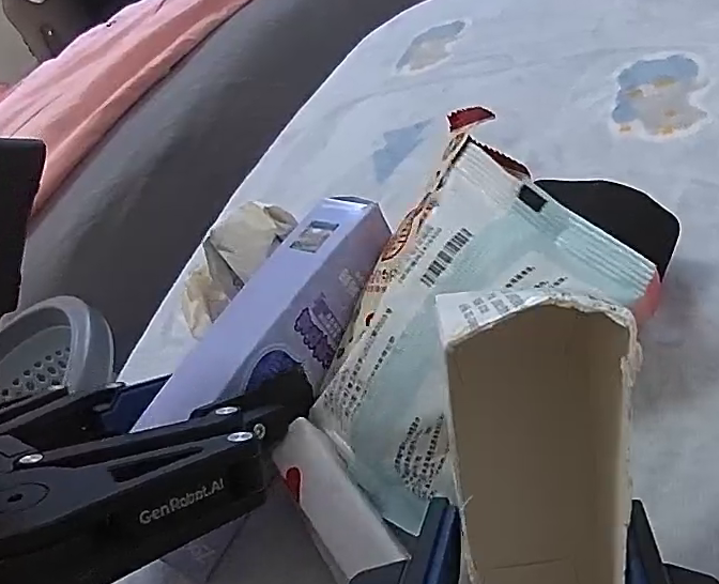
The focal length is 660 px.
Give me the range from the camera to the spot at <637, 486>. I need it in millimeters. Return JSON.
Answer: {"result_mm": 164}
In this picture, how far from the camera is the torn-open cardboard carton @ <546, 525>, in millimeters? Return JSON.
Answer: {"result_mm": 87}
I want to know how far the spot at <397, 77> is from the camera. I need it in millimeters. Return JSON.
Answer: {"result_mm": 445}
How far does the spot at <216, 341> lie from the point of view of this shot, in millimeters? Return JSON.
Answer: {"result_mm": 233}
